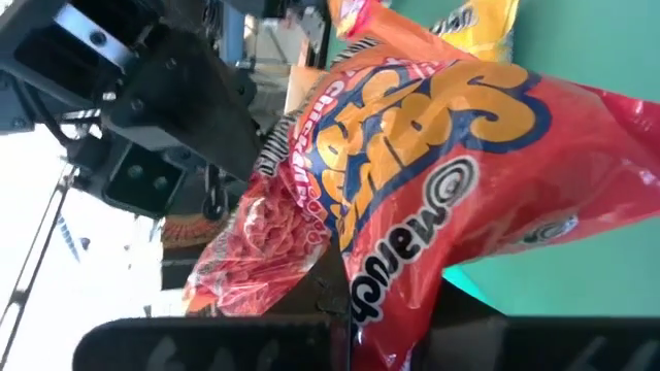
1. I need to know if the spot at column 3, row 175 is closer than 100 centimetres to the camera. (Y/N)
N
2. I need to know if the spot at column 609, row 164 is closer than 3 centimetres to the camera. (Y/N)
N
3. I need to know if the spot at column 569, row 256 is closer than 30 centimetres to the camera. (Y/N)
Y
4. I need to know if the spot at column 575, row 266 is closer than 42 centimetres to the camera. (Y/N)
Y
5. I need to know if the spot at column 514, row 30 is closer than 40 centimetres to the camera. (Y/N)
Y
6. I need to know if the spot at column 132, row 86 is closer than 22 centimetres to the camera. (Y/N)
Y
